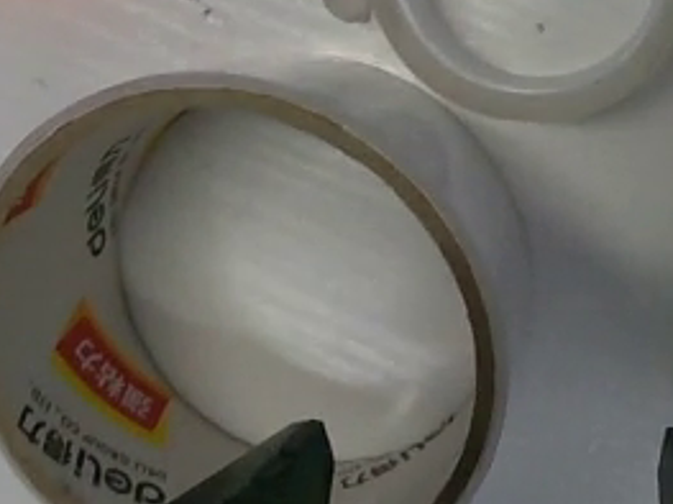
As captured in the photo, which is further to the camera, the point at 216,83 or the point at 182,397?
the point at 182,397

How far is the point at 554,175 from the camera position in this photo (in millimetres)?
177

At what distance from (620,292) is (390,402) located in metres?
0.05

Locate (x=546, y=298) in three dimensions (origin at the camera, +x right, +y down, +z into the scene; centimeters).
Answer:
(3.9, 0.9, 18.4)

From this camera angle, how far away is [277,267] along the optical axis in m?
0.20

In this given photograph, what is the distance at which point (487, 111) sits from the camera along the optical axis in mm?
176

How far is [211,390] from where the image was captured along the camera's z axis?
0.677 ft

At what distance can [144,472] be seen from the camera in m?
0.19

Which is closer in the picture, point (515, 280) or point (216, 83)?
point (216, 83)

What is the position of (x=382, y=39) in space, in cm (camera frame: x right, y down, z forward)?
(0.9, -3.7, 18.1)

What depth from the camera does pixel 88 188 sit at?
18.4 centimetres

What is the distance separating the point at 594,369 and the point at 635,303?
0.01 m

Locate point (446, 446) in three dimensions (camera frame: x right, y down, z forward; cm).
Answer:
(1.9, 3.4, 17.5)

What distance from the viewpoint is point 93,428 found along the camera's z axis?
0.602ft

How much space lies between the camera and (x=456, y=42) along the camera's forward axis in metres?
0.18

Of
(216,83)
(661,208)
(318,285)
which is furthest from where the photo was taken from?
(318,285)

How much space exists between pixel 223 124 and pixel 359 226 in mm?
31

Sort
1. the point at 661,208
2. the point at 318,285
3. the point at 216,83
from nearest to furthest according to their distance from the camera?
the point at 216,83 → the point at 661,208 → the point at 318,285

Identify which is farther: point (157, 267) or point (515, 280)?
point (157, 267)

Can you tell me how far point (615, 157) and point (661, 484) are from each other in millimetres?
58

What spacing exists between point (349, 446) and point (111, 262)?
0.06 metres

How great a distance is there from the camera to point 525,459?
192 mm

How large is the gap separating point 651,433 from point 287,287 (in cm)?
7.5
